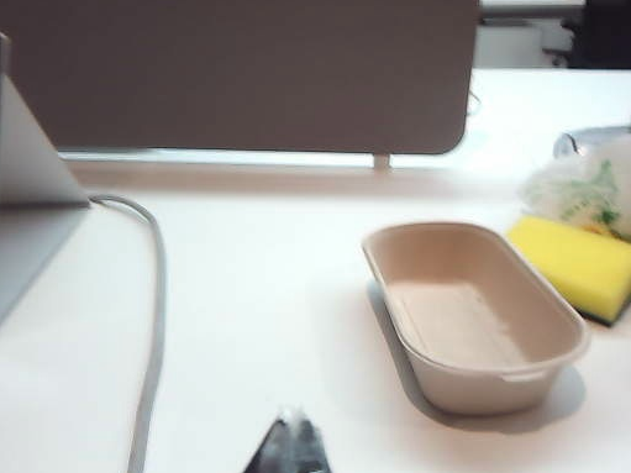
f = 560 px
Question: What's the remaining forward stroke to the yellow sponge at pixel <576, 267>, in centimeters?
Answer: About 27.5 centimeters along the axis.

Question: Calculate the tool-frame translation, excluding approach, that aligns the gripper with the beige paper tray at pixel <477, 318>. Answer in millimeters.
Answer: It's 103 millimeters right and 199 millimeters down.

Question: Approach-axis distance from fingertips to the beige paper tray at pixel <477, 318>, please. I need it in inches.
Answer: 9.8 inches or so.

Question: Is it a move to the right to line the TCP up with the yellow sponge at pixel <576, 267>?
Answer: yes

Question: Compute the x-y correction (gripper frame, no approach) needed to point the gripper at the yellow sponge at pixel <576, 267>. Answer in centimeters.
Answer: Move 17.6 centimeters right and 17.1 centimeters down.

